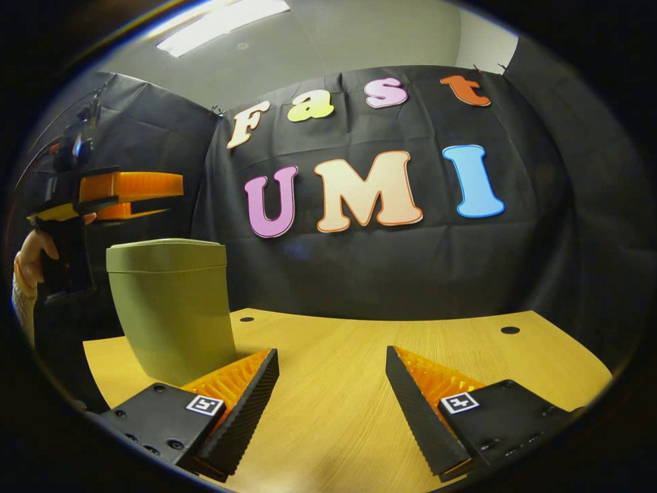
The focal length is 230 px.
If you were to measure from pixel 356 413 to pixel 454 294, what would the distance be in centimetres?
54.6

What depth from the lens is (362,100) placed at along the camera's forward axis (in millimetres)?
827

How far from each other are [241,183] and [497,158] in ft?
3.87

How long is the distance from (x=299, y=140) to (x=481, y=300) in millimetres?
1066

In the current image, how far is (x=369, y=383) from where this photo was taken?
0.30 meters

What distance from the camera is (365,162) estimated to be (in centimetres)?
78.1

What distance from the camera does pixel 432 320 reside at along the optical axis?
60.9 cm

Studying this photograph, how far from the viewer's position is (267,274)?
948mm

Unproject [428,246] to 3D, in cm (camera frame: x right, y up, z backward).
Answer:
(32.6, 0.0, -66.0)

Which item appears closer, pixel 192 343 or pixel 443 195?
pixel 192 343

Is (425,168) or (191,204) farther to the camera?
(191,204)

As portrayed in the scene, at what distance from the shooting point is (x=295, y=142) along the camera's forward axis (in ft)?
3.07

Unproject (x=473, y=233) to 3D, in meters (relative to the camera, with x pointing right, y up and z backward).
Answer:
(0.465, 0.052, -0.591)

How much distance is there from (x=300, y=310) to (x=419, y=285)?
0.49 meters

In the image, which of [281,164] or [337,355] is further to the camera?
[281,164]

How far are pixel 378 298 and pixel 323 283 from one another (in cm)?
21.8

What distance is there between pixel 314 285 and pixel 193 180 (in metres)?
1.05

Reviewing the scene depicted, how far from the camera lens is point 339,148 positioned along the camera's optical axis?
2.742ft

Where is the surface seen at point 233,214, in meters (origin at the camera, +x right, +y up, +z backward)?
(-0.488, 0.186, -1.036)

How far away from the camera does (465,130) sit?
0.61 metres

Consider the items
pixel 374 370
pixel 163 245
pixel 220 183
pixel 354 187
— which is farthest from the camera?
pixel 220 183

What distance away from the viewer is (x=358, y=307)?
29.90 inches

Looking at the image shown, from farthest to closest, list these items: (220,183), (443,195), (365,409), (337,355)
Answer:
(220,183)
(443,195)
(337,355)
(365,409)
